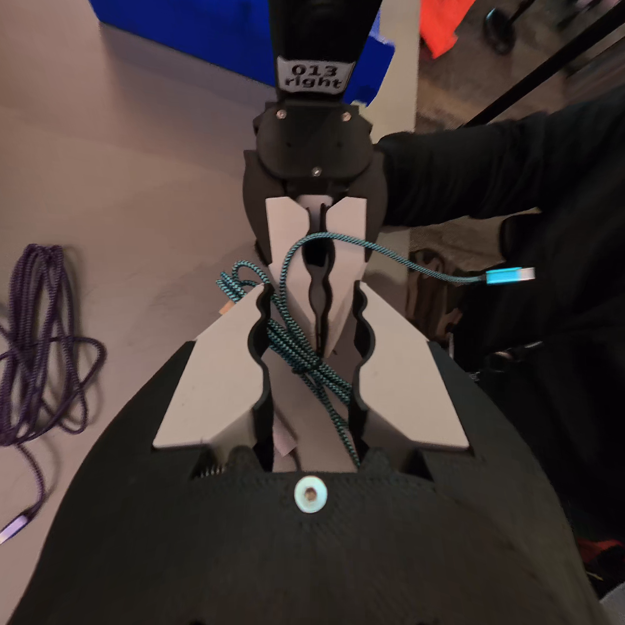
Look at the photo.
**Question:** Point (48, 279) is how far from the camera? Measure in cm. Answer in a sentence.
**Answer:** That's 22.2 centimeters.

**Question:** What is the depth value of point (620, 287)? Measure in cm. Answer in a sentence.
**Answer:** I'd estimate 24.9 centimeters.

**Question:** Relative to the camera, is point (557, 28) farther off than point (548, 199)?
**Answer:** yes

